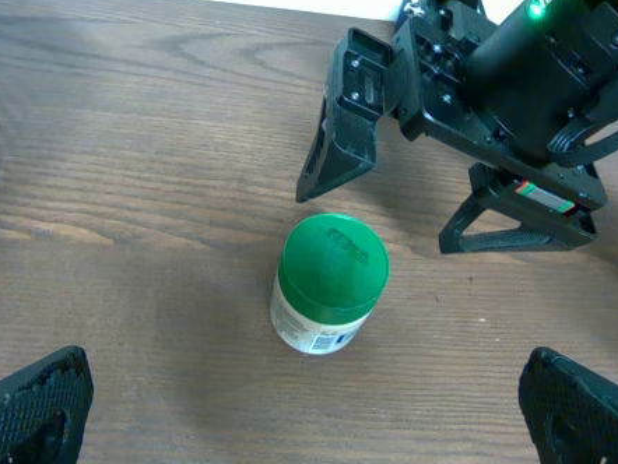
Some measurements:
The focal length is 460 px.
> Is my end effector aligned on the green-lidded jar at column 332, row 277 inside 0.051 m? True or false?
false
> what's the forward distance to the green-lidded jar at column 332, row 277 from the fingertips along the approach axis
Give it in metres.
0.152
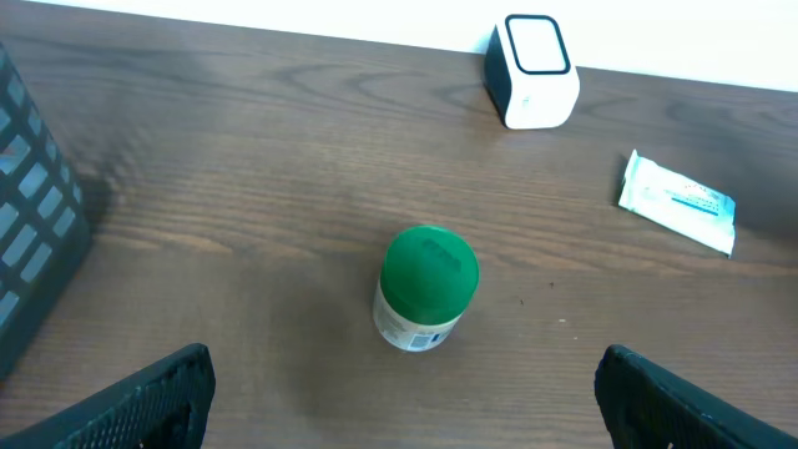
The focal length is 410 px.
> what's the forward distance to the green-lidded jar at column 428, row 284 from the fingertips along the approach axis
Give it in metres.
0.150
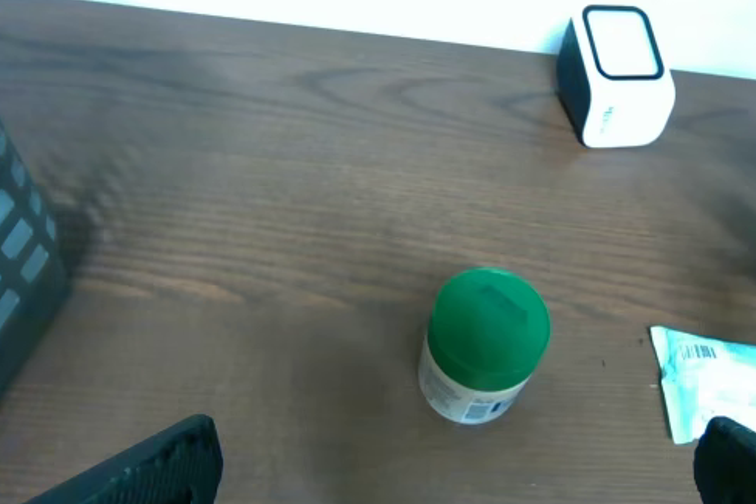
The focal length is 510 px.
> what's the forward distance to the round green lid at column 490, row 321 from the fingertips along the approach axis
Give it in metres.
0.159
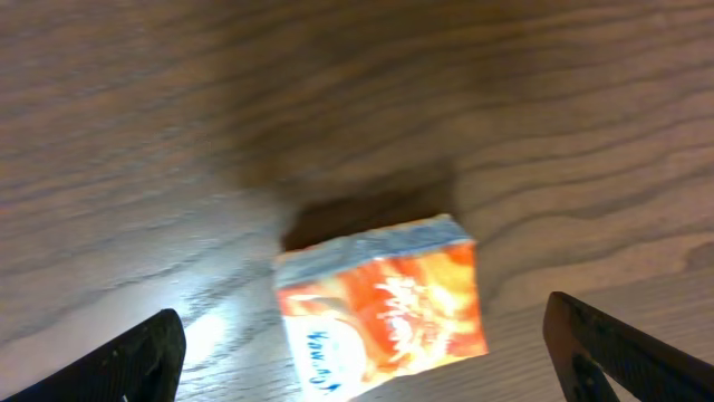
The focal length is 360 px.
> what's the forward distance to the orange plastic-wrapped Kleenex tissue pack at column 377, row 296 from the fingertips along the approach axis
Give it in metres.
0.027
